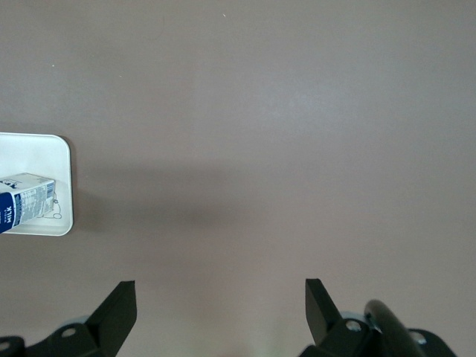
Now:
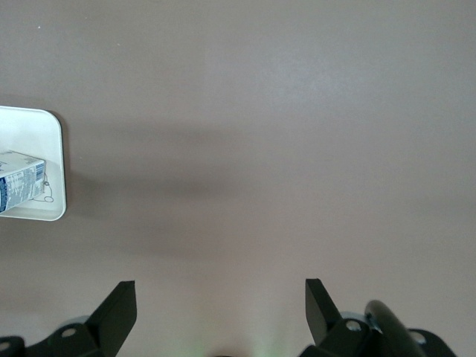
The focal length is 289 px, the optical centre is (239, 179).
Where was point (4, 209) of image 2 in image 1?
[18, 223]
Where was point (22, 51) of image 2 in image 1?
[38, 86]
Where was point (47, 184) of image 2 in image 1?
[56, 201]
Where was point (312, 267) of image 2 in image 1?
[302, 271]
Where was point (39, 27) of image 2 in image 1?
[53, 65]
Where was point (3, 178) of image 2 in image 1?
[18, 195]
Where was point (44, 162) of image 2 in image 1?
[54, 181]
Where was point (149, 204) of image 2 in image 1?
[149, 216]
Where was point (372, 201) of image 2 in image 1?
[353, 205]
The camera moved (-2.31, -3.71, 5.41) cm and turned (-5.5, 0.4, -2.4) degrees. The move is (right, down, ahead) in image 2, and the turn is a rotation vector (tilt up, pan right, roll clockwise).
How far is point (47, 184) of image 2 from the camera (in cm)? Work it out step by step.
Match in image 1: (56, 201)
Lens distortion: small
With the camera's turn undone = (56, 201) rotated by (5.5, -0.4, 2.4) degrees = (53, 166)
Parallax in y = 166 − 184 = -18 px
Pixels from centre = 166 − 179 = -13 px
Depth = (focal length × move down − pixels from centre × move ahead) / parallax = (289 × (-3.71) − (-13) × 5.41) / (-18) = (-1072.19 − (-70.33)) / (-18) = -1001.86 / (-18) = 55.7 cm
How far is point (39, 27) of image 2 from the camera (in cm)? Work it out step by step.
Match in image 1: (53, 65)
Lens distortion: small
With the camera's turn undone = (53, 65) rotated by (5.5, -0.4, 2.4) degrees = (47, 23)
Parallax in x = 47 − 39 = 8 px, too small to triangulate
Depth by eye ≈ 49.2 cm
